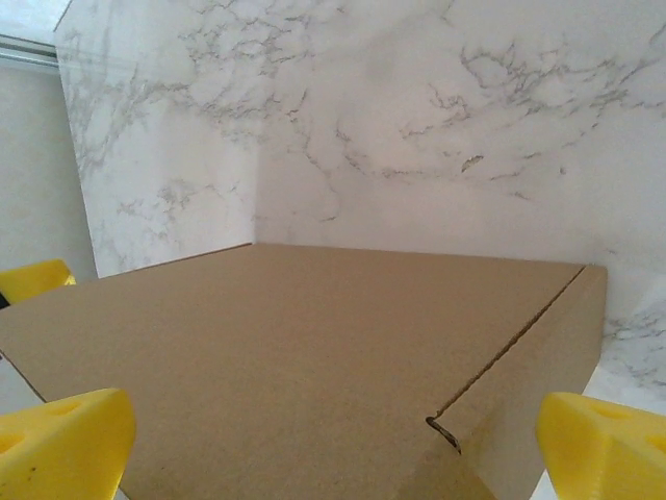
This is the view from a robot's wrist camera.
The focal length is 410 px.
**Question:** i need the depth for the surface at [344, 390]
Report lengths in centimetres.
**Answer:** 11 cm

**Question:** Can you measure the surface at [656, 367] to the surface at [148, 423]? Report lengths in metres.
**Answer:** 0.22 m

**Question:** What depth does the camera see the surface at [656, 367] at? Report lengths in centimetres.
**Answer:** 19 cm

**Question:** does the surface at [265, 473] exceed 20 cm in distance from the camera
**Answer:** no

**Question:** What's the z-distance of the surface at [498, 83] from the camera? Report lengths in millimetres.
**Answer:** 221 mm

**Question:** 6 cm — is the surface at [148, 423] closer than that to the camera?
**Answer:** no

